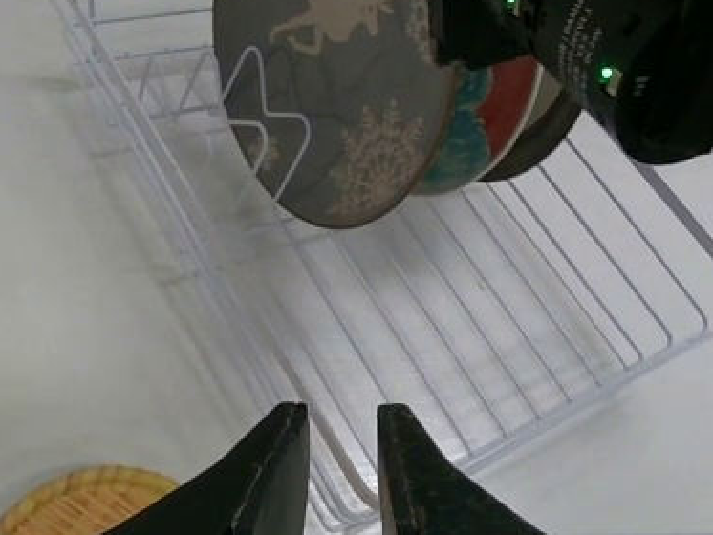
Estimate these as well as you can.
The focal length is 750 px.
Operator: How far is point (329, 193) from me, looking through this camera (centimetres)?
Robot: 45.3 cm
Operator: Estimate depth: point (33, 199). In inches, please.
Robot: 18.7 in
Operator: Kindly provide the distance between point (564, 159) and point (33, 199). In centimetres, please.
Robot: 43.5 cm
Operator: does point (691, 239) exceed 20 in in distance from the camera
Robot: yes
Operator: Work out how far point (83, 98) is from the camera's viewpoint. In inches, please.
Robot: 21.2 in
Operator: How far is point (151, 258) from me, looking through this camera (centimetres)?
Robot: 47.7 cm
